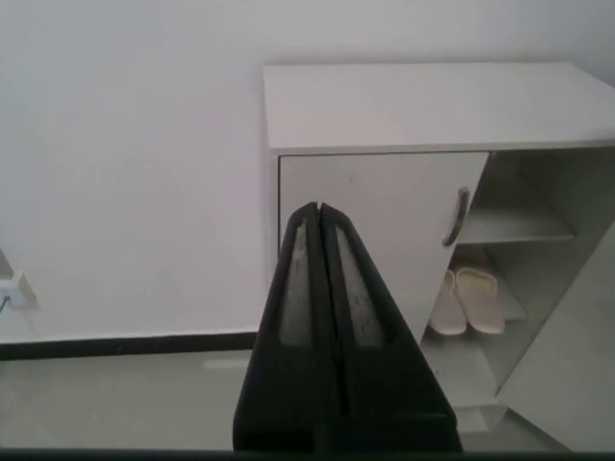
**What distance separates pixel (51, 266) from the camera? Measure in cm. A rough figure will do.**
approximately 100 centimetres

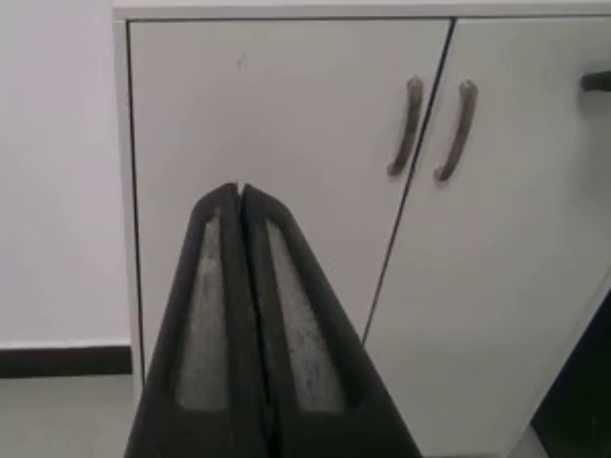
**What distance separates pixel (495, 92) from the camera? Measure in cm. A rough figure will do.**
approximately 66 centimetres

